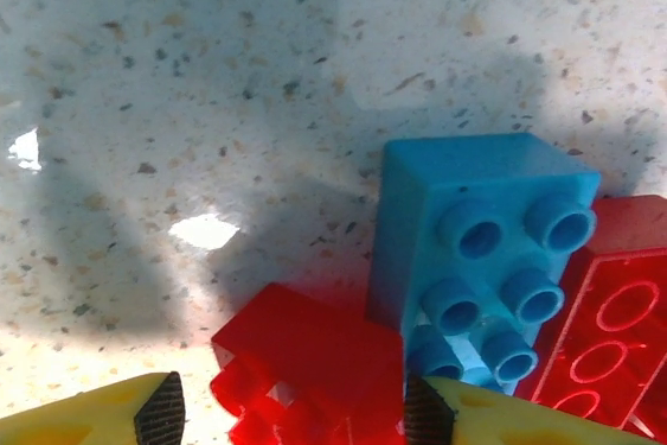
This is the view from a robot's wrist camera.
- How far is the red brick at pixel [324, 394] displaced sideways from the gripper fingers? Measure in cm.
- 0.5cm to the right
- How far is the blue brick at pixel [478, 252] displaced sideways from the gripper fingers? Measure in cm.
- 3.1cm to the right
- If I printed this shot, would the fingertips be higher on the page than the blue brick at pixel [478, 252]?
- no
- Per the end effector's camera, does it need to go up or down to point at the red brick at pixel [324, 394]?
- up
